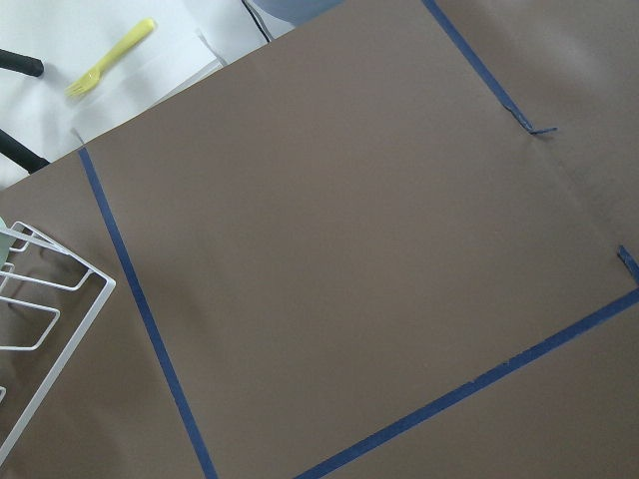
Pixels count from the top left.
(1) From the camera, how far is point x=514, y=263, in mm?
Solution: Roughly 405 mm.
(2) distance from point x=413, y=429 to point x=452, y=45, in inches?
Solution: It's about 15 in.
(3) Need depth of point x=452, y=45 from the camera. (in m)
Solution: Roughly 0.47 m from the viewpoint.
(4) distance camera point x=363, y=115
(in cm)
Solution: It's roughly 46 cm from the lens.
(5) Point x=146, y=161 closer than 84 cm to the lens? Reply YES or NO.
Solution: YES
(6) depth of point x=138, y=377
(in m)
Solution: Its depth is about 0.43 m.
